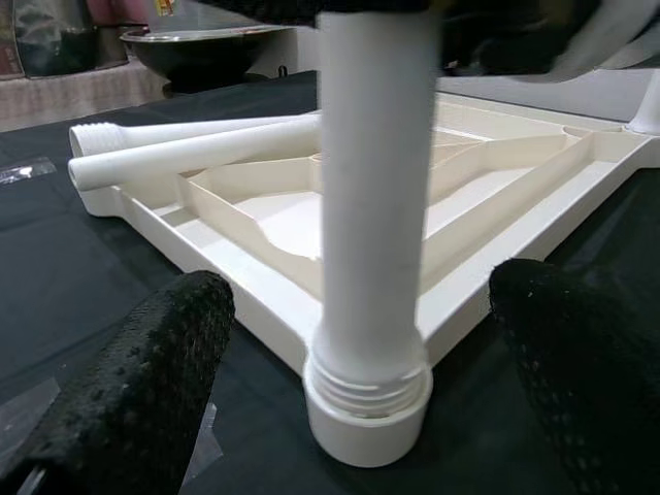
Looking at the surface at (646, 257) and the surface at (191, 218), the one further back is the surface at (191, 218).
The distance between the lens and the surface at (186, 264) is 0.25 m.
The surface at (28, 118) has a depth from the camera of 0.85 m.
